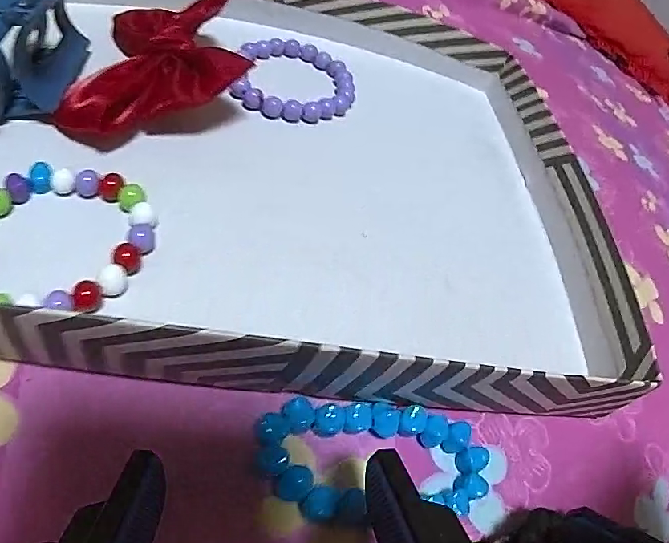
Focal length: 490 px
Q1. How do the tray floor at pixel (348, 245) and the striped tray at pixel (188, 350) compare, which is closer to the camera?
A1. striped tray

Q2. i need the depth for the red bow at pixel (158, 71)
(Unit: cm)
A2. 18.2

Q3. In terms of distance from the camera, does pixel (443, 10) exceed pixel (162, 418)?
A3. Yep

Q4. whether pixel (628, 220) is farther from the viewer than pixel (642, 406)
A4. Yep

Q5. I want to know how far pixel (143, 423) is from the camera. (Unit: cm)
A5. 12.6

